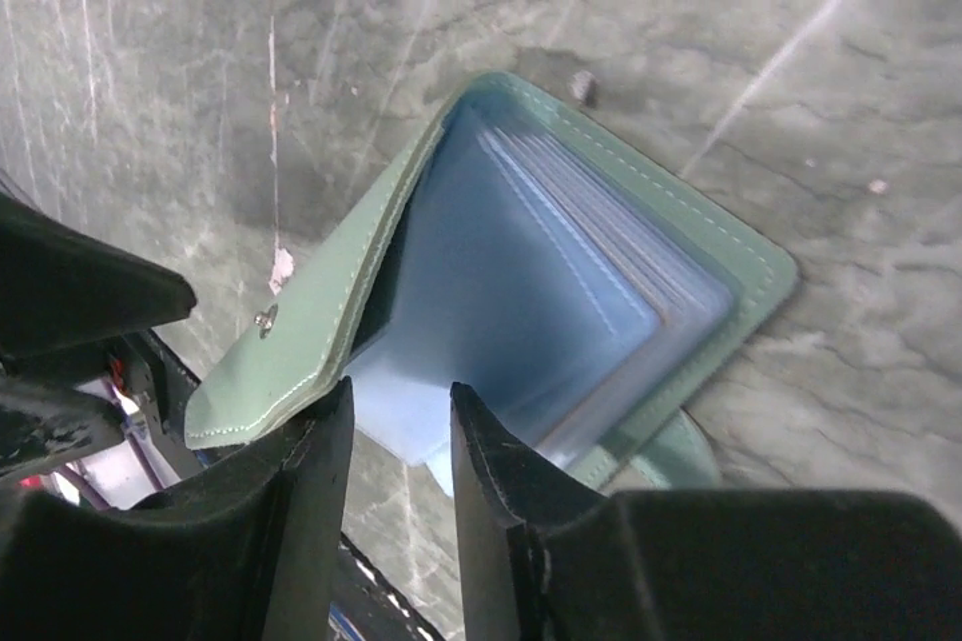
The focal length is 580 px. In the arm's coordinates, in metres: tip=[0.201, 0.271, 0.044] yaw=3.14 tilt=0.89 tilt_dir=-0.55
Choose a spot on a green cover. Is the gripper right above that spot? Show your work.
Green cover: pixel (278, 370)
Where the gripper would land: (444, 367)
Gap right in the image ≈ -0.012 m
Gap up in the image ≈ 0.012 m
Image right, in the arm's axes = (cos(yaw), sin(yaw)) = (cos(3.14), sin(3.14)) = (-1.000, 0.002)
Image up, in the arm's axes = (-sin(yaw), cos(yaw)) = (-0.002, -1.000)
Move = gap right × image right + gap up × image up = -0.012 × (-1.000, 0.002) + 0.012 × (-0.002, -1.000) = (0.012, -0.012) m
Goal = tip + move = (0.201, 0.271) + (0.012, -0.012) = (0.213, 0.259) m
Distance to move = √(0.012² + (-0.012)²) = 0.017 m
Lined up (within 0.02 m)? 0.017 < 0.02, so yes
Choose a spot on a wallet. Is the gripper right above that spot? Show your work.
Wallet: pixel (529, 270)
Where the gripper would land: (444, 367)
Gap right in the image ≈ 0.019 m
Gap up in the image ≈ 0.032 m
Image right, in the arm's axes = (cos(yaw), sin(yaw)) = (cos(3.14), sin(3.14)) = (-1.000, 0.002)
Image up, in the arm's axes = (-sin(yaw), cos(yaw)) = (-0.002, -1.000)
Move = gap right × image right + gap up × image up = 0.019 × (-1.000, 0.002) + 0.032 × (-0.002, -1.000) = (-0.019, -0.032) m
Goal = tip + move = (0.201, 0.271) + (-0.019, -0.032) = (0.182, 0.239) m
Distance to move = √((-0.019)² + (-0.032)²) = 0.037 m
Lined up (within 0.02 m)? 0.037 ≥ 0.02, so no
